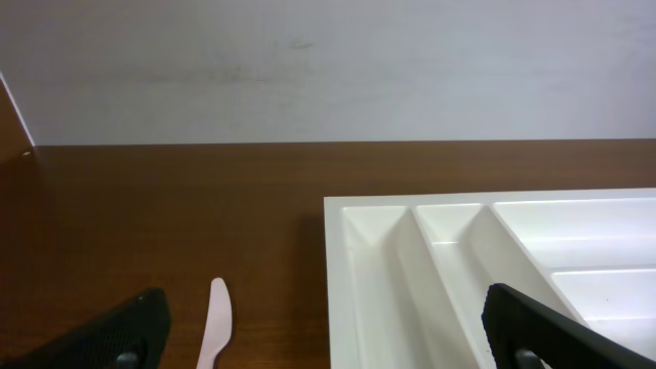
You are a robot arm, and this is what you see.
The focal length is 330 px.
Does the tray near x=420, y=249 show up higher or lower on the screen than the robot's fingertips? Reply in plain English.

The tray near x=420, y=249 is higher in the image.

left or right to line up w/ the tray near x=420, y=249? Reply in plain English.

Relative to the gripper, the tray is on the right.

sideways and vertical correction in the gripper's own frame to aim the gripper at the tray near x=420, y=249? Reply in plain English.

To center the tray near x=420, y=249 on the tool axis, the gripper moves 8.7 centimetres right and 12.1 centimetres down.

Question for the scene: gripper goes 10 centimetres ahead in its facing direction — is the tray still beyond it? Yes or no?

yes

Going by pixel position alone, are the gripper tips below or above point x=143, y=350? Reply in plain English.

The gripper tips appear above point x=143, y=350 in the shot.

